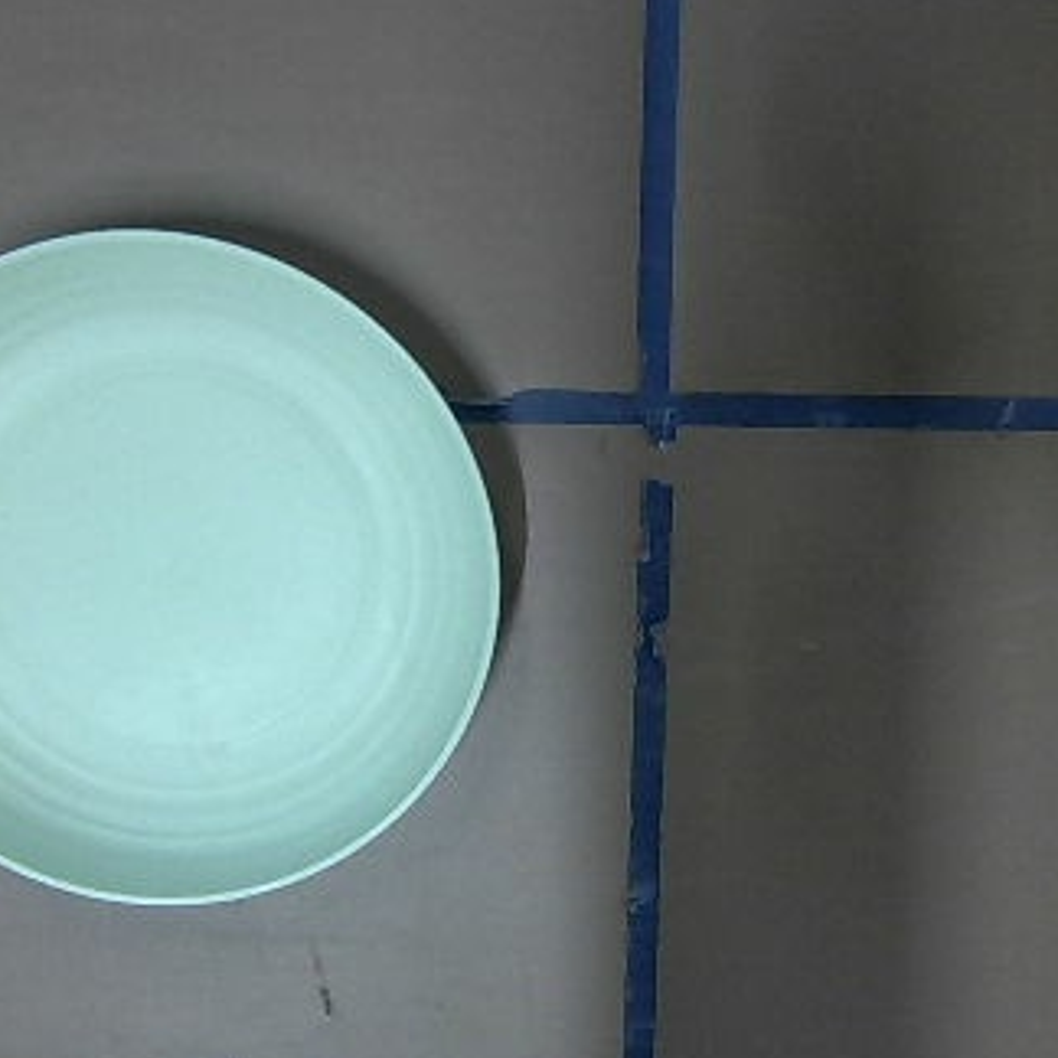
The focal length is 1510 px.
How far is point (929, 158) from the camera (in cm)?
44.6
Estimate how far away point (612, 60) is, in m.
0.439
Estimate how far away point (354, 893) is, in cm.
49.2
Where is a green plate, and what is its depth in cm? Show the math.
Position in the image: (155, 556)
Opposite edges: (151, 233), (151, 899)
Size in pixels = 899 - 233 = 666 px
Real size ≈ 20.1 cm
Distance = focal length · real size / size in pixels = 1510 · 20.1 / 666 = 45.6 cm
